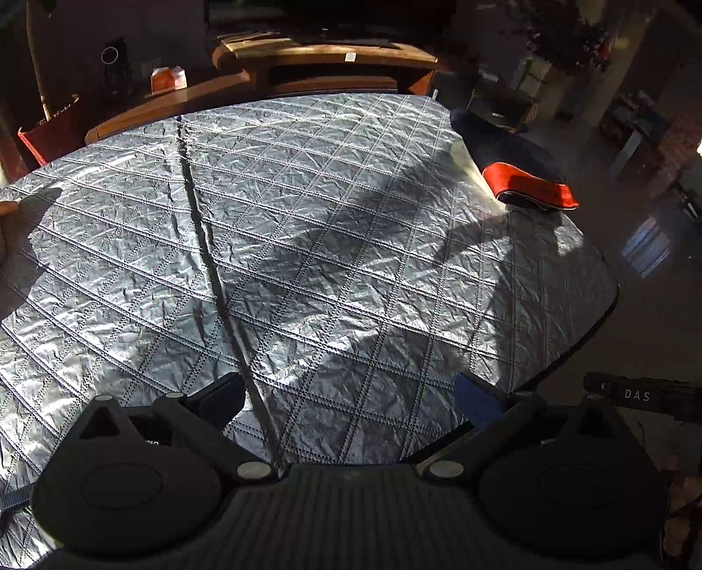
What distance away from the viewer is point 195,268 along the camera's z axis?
323 millimetres

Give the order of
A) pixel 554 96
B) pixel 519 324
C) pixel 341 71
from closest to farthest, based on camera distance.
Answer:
pixel 519 324 → pixel 341 71 → pixel 554 96

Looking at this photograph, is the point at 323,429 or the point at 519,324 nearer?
the point at 323,429

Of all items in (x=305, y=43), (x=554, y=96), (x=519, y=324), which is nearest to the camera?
(x=519, y=324)

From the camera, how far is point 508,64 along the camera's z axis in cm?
160.1

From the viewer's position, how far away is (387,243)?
389 mm

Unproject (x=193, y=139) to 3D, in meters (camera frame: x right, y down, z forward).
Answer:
(-0.263, -0.265, 0.458)

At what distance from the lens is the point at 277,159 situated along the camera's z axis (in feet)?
1.489

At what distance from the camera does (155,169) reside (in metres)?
0.410

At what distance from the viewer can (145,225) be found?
34.6 cm

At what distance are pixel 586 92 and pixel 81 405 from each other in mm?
3993

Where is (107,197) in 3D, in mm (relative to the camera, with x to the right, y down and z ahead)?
(-354, -147, 365)

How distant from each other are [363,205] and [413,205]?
0.073 metres

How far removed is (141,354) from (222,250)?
0.146m

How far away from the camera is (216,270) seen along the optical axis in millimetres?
327

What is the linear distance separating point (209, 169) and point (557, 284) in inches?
21.14

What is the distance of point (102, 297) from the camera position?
0.283 metres

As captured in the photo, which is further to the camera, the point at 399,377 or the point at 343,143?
the point at 343,143

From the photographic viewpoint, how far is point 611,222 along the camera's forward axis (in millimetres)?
1437

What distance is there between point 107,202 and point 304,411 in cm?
39.7

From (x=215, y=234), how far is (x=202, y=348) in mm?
143

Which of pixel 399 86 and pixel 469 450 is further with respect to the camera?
pixel 399 86

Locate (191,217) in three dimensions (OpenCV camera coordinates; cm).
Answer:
(-19.5, -9.9, 36.1)
